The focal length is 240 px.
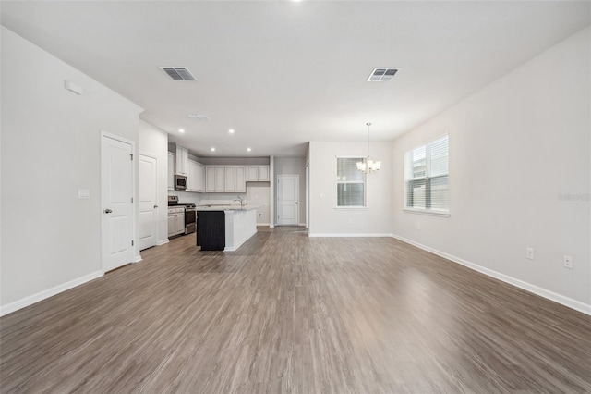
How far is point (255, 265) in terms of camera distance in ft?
12.9

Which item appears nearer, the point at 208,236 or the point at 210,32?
the point at 210,32

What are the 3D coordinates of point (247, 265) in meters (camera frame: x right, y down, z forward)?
(-0.80, 1.13, 3.92)

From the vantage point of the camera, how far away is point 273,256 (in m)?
4.52

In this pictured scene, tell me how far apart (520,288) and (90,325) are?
4.64m

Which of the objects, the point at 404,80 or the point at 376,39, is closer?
the point at 376,39

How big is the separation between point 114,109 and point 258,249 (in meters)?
3.55

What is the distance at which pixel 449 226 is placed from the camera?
433cm

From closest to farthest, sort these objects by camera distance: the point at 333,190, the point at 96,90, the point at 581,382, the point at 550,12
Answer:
the point at 581,382 → the point at 550,12 → the point at 96,90 → the point at 333,190

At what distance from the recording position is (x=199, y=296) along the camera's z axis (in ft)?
8.89

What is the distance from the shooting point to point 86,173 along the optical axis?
3.20m

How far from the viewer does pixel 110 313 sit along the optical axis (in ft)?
7.65

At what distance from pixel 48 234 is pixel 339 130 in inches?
211

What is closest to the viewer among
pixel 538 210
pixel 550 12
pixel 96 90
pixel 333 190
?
pixel 550 12

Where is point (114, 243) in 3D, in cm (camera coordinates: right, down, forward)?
(-282, 73, 370)

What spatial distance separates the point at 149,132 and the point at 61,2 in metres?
3.43

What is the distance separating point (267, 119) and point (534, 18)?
12.9 feet

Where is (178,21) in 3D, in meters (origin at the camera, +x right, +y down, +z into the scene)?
(-1.09, -1.64, 2.22)

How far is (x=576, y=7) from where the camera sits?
81.3 inches

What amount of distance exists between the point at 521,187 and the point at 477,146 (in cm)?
93

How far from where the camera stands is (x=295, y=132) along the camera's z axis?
5926 millimetres

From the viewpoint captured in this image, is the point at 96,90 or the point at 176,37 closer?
the point at 176,37

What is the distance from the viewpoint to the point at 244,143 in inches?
282
